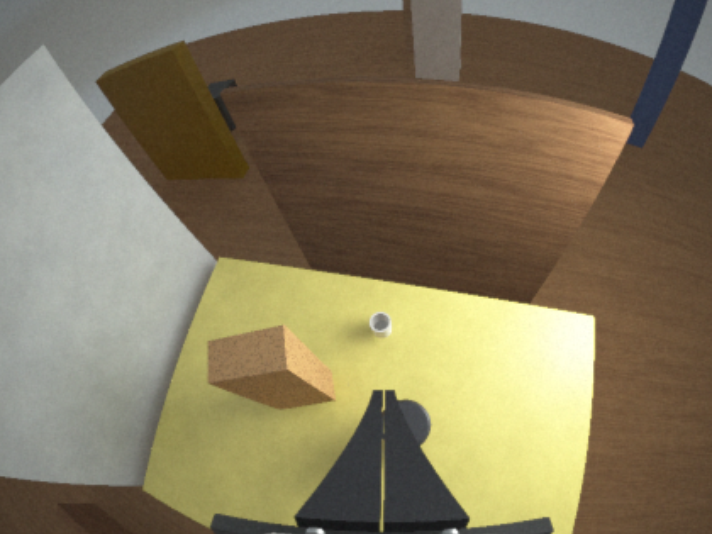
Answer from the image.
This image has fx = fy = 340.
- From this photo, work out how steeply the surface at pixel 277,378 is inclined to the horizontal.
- ~89 degrees.
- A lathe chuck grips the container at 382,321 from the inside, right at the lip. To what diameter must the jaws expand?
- ~2.9 cm.
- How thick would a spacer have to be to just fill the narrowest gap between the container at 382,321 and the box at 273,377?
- ~9.6 cm.
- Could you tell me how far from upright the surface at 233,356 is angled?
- ~90 degrees.
